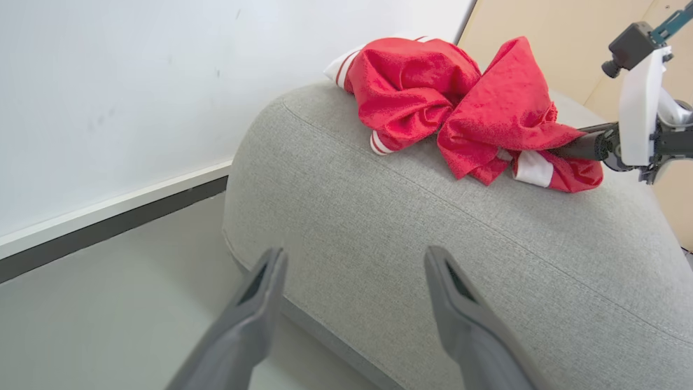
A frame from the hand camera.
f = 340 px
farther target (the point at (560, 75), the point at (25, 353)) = point at (560, 75)
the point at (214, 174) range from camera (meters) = 0.690
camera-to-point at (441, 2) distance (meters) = 1.186
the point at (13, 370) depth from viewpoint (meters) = 0.352
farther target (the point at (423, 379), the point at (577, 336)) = point at (423, 379)
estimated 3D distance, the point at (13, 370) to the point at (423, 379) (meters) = 0.469
